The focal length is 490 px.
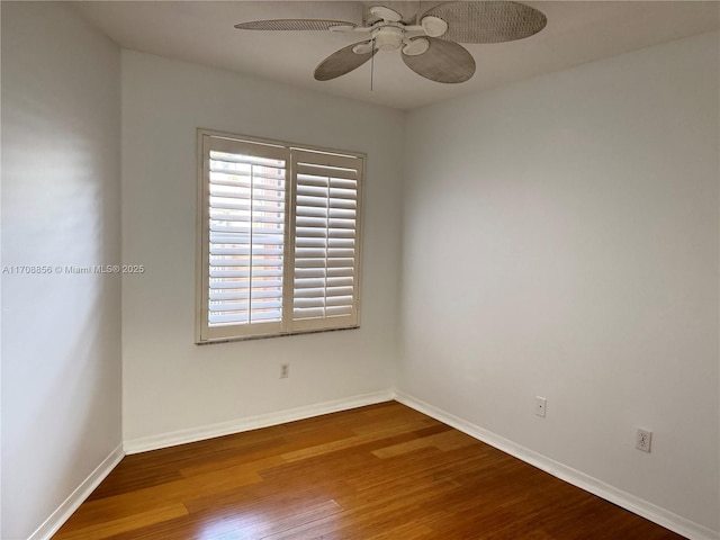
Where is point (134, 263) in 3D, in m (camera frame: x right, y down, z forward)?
(-1.33, -0.04, 2.91)

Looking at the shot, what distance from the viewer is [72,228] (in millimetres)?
2287

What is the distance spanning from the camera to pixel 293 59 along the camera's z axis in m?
2.84

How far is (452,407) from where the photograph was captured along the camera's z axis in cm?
360

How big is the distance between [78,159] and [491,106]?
95.9 inches

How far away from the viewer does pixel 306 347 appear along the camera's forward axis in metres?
3.61

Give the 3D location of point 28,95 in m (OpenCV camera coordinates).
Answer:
(-1.29, -0.68, 1.92)

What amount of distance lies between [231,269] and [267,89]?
1212 mm

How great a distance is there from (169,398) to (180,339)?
381mm

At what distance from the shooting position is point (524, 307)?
3074 mm

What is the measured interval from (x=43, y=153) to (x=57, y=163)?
0.12 metres

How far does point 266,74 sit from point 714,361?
2.91m

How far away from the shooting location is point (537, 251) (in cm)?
299

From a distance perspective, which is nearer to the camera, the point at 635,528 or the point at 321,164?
the point at 635,528

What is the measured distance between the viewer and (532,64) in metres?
2.76

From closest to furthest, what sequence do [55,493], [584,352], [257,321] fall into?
[55,493] → [584,352] → [257,321]

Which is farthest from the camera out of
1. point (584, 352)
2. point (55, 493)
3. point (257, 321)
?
point (257, 321)

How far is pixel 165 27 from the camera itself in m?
2.44

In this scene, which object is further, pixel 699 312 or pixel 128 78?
pixel 128 78

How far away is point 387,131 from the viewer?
12.7 feet

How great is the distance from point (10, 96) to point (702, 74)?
2.90 metres

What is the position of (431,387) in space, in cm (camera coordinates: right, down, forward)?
(55, 90, 378)

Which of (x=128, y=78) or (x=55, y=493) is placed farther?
(x=128, y=78)
